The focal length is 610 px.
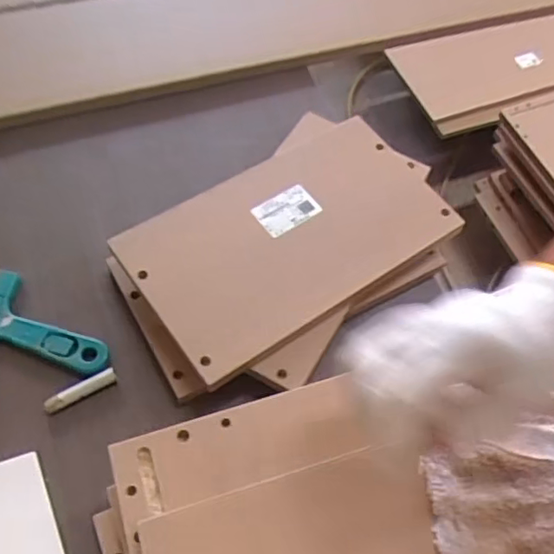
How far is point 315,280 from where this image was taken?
56.1cm

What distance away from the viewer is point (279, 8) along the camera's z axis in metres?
0.866

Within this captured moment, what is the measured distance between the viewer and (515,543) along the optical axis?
0.380m

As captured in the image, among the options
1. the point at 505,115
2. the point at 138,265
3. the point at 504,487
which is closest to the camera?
the point at 504,487

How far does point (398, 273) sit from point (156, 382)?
0.250m

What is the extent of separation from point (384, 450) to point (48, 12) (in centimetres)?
67.3

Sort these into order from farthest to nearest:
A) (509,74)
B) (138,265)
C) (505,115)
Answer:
(509,74) > (505,115) > (138,265)

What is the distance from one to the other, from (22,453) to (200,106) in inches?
16.40

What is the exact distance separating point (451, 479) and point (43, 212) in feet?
1.546

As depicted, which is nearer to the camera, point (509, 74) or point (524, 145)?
point (524, 145)

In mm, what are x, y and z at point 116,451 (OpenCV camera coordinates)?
(-115, 125, 438)

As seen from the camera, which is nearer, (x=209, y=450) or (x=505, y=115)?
(x=209, y=450)

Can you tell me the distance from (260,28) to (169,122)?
0.256 metres

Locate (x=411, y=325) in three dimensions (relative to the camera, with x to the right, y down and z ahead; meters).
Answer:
(0.078, 0.028, 0.347)

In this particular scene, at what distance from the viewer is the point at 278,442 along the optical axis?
1.464 ft

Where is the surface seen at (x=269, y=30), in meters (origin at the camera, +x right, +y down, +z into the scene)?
(-0.009, -0.348, 0.883)

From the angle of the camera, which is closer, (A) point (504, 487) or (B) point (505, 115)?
(A) point (504, 487)

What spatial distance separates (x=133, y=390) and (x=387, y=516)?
25.6 centimetres

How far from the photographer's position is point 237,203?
23.26 inches

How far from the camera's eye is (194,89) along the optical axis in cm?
71.4

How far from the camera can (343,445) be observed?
1.451ft

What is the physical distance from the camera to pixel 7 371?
0.551 meters

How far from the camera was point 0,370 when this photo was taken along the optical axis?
1.812ft
